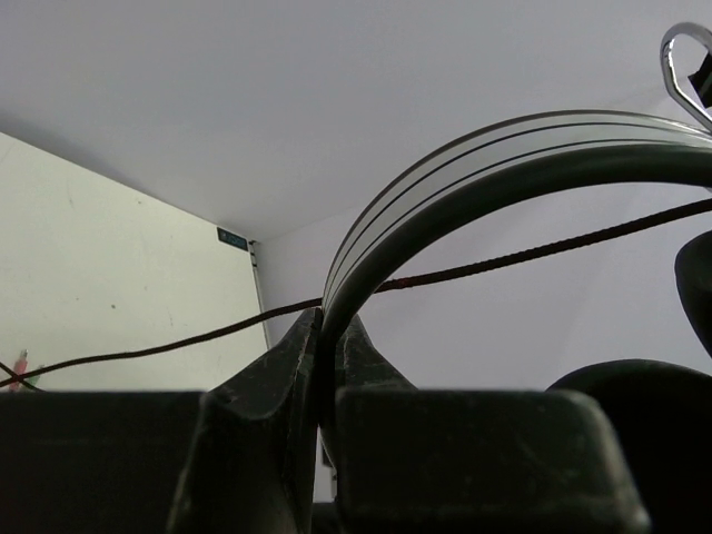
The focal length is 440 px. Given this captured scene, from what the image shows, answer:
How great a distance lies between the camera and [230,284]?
3.029 ft

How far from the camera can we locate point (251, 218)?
970mm

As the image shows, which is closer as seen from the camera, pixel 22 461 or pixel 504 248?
pixel 22 461

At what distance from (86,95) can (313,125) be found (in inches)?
12.65

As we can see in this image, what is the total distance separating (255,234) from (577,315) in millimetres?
710

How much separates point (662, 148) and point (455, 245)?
0.857 m

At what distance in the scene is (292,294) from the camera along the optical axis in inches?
41.43

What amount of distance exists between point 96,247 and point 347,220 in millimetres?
548

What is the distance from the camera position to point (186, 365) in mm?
726

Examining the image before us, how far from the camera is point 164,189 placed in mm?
782

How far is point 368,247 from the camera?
0.347 feet

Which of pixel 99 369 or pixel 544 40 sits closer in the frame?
pixel 99 369

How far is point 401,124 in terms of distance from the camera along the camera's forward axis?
765 mm

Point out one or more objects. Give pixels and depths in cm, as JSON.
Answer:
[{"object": "thin headband", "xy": [467, 167], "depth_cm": 10.1}]

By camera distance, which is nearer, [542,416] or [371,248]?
[542,416]

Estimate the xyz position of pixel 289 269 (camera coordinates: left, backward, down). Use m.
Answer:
(0.141, -1.068, -0.003)

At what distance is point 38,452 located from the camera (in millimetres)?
32

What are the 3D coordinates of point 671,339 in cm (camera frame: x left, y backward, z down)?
(-55.7, -74.2, 11.8)
